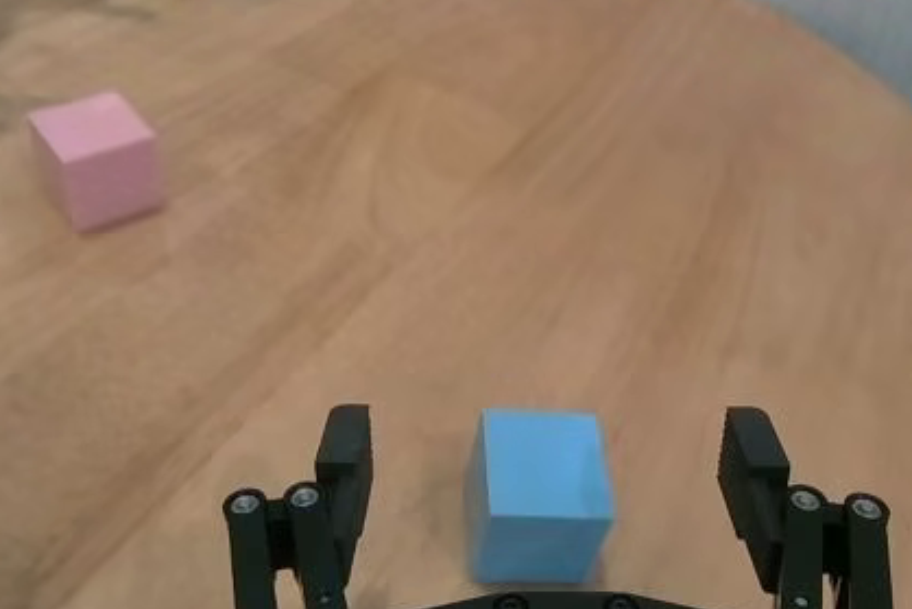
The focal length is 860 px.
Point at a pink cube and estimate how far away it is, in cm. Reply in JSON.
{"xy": [94, 149], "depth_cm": 27.0}
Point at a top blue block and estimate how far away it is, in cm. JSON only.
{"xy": [546, 459], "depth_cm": 20.9}
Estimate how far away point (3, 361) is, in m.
0.240
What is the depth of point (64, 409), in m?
0.232
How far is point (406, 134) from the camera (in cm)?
35.9
